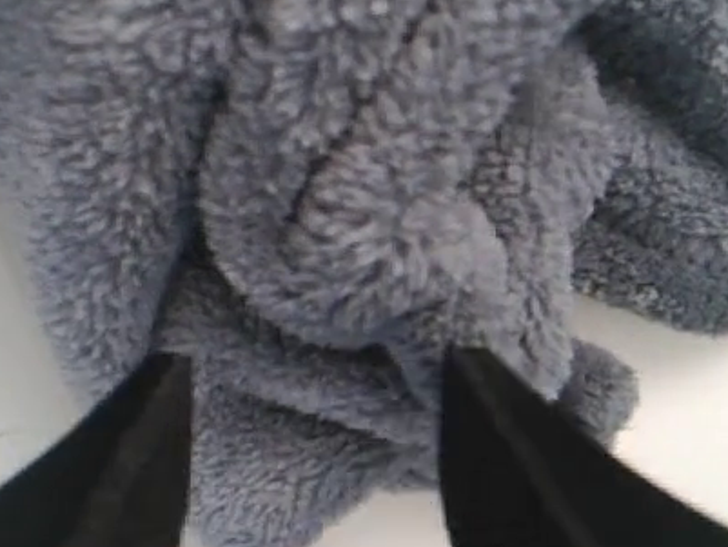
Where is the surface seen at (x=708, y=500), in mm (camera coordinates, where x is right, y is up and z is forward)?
(29, -19, 79)

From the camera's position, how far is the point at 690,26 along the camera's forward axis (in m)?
0.146

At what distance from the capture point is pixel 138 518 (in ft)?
0.338

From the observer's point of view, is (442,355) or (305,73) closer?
(305,73)

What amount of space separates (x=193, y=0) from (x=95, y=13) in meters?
0.011

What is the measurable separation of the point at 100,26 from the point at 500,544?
0.253ft

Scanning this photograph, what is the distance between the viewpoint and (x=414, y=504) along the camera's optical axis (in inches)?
7.75

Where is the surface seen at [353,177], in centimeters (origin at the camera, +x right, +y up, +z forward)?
(-0.1, 1.1, 10.5)

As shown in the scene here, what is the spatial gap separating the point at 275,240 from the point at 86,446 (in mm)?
36

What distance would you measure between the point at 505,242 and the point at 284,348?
0.122 feet

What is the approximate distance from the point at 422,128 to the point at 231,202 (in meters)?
0.026

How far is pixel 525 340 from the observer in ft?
0.451

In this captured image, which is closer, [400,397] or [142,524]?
[142,524]

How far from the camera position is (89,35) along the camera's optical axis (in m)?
0.097

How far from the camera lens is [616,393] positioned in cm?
17.3

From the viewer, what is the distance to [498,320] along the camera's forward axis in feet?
0.416

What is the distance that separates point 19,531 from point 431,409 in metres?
0.072

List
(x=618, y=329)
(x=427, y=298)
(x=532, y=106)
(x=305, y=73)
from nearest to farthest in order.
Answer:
(x=305, y=73)
(x=427, y=298)
(x=532, y=106)
(x=618, y=329)

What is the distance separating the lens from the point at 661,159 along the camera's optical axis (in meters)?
0.161

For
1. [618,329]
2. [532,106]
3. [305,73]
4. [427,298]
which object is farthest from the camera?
[618,329]

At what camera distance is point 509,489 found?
108 mm

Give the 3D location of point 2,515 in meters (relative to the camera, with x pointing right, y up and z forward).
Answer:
(-0.032, -0.021, 0.078)

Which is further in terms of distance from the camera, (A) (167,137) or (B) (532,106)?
(B) (532,106)
